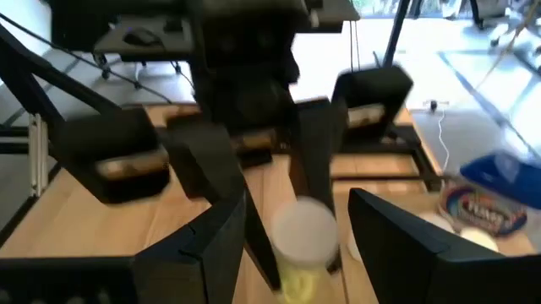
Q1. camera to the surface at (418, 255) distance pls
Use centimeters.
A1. 6.3cm

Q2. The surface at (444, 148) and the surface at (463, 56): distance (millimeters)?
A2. 1532mm

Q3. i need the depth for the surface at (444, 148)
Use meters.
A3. 1.805m

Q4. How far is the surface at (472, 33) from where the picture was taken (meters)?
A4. 3.102m

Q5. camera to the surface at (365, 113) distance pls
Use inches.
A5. 6.6in

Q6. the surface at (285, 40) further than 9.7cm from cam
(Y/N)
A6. Y

